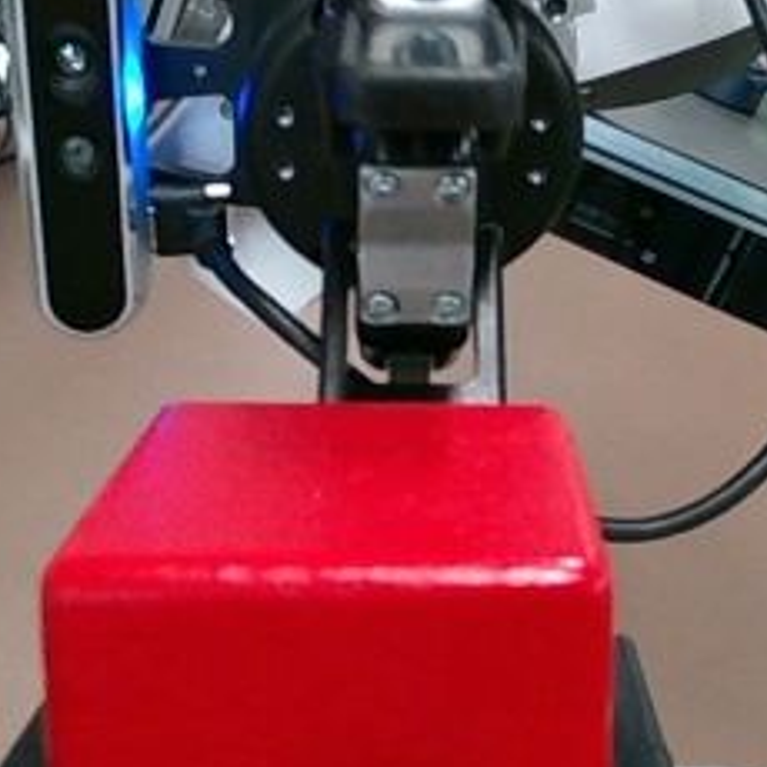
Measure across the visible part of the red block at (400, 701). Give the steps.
True size ~ 4.9 cm
Endpoints: (48, 701), (608, 701)
Size in pixels = 608 - 48 = 560 px
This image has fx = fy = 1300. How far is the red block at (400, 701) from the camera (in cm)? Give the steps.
Distance = focal length * true size / size in pixels = 1300 * 4.9 / 560 = 11.4 cm
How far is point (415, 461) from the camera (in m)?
0.137
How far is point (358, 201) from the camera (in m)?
0.211
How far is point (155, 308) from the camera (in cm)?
87.4
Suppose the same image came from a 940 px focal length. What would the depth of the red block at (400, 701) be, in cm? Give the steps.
Distance = focal length * true size / size in pixels = 940 * 4.9 / 560 = 8.2 cm
